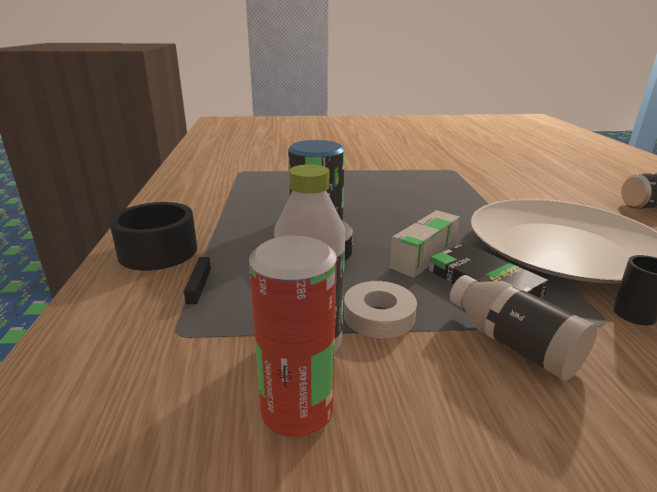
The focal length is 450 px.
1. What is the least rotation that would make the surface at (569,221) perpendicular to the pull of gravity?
20°.
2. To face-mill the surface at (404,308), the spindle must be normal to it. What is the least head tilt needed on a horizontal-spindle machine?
90°.
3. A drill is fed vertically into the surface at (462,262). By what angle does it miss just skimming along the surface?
90°.
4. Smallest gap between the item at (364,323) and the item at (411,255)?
5.1 cm.
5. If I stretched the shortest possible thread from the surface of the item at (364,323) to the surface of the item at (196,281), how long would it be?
14.8 cm.
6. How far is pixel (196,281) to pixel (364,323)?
18.1 cm.
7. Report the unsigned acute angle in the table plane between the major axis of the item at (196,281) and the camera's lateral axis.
88°.
